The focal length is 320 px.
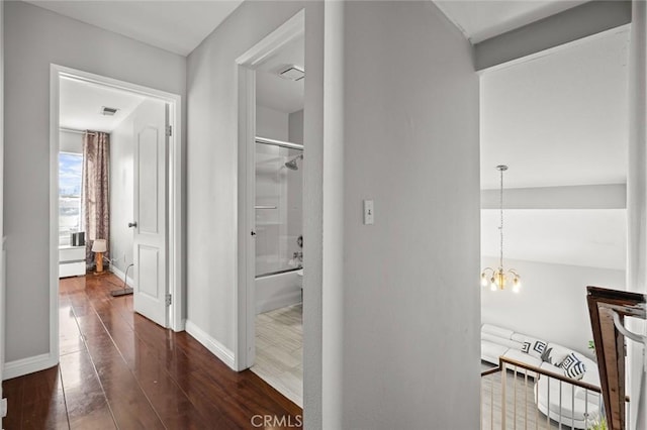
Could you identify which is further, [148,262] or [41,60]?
[148,262]

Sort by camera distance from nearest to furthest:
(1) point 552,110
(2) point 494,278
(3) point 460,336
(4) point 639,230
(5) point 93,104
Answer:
(4) point 639,230 → (3) point 460,336 → (1) point 552,110 → (5) point 93,104 → (2) point 494,278

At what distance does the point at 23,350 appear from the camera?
2184 mm

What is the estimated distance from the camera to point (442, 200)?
1.85 m

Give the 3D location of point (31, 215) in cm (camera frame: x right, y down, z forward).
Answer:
(-205, 0, 224)

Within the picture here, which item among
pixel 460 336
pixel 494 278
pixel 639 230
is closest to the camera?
pixel 639 230

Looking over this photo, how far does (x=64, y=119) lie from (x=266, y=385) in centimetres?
528

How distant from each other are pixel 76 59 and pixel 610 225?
692 centimetres

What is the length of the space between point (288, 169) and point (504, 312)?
6.15 meters

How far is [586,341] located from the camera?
6012 millimetres

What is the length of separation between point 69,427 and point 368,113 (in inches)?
85.7

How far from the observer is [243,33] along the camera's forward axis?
228 cm

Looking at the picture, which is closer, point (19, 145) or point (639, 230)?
point (639, 230)

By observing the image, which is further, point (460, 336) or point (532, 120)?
point (532, 120)

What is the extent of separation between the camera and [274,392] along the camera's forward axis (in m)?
2.02

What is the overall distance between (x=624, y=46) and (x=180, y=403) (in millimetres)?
3299

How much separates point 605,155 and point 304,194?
371cm

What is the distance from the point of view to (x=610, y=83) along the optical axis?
2236 millimetres

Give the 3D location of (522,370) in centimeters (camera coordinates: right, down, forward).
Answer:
(324, 254, 520)

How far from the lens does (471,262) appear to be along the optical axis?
213 centimetres

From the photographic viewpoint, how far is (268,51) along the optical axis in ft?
6.87

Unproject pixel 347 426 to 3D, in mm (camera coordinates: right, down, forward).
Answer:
(97, 866, 1306)

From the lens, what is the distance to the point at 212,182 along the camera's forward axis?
256cm
